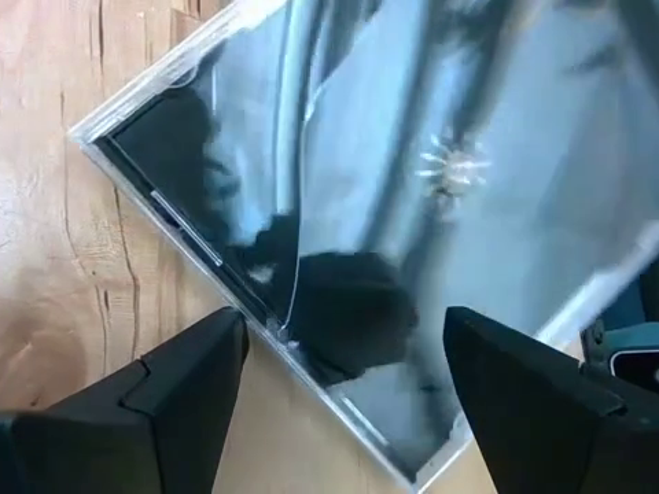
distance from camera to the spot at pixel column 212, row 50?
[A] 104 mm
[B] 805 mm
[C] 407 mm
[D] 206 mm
[A] 104 mm
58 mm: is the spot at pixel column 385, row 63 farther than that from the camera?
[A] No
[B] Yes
[B] Yes
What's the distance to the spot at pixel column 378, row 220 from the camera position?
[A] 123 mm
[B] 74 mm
[A] 123 mm
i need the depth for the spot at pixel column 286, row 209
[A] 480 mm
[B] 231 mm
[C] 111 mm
[C] 111 mm
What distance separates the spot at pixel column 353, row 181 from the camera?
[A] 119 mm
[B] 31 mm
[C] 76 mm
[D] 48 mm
[A] 119 mm
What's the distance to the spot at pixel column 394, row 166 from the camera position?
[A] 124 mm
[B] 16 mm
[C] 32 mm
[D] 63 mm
[A] 124 mm
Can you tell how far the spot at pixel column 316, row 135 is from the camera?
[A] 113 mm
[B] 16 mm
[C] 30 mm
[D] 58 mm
[A] 113 mm
